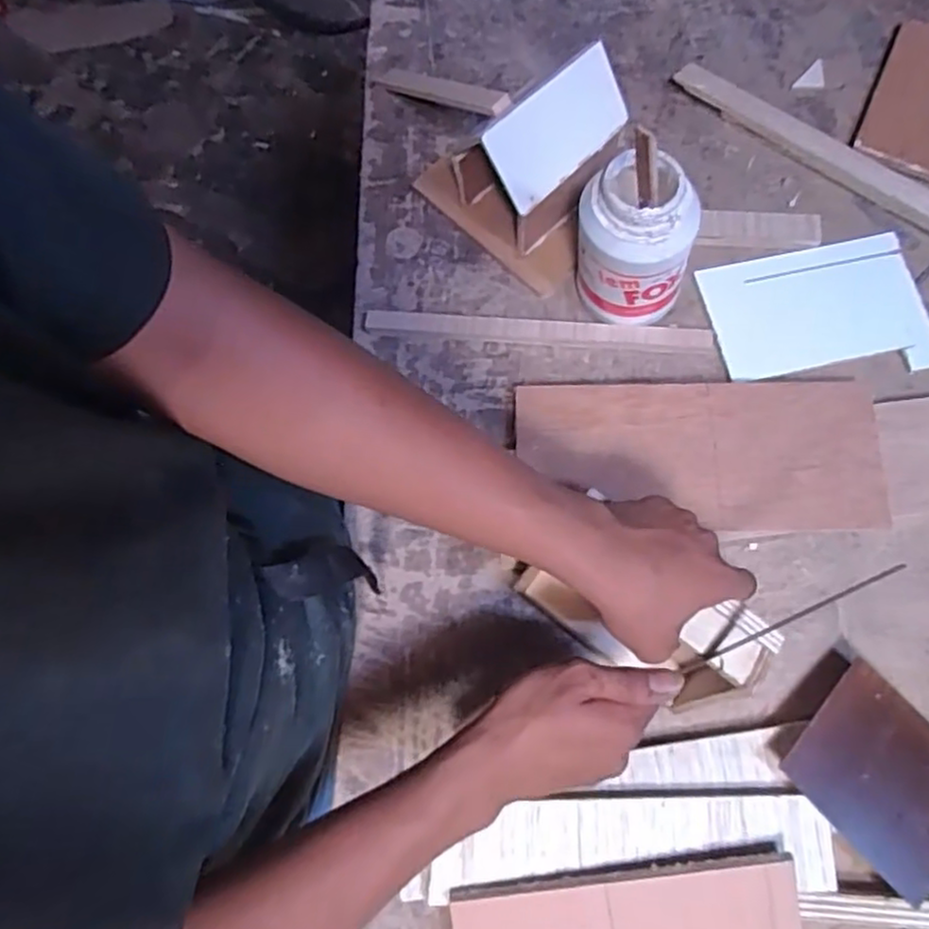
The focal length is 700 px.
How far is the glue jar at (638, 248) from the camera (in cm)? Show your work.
Edge pixels: (634, 148), (634, 326)
Physical size ≈ 15.2 cm
Apparent size = 326 - 148 = 178 px
Depth = focal length × physical size / apparent size = 700 × 15.2 / 178 = 59.8 cm
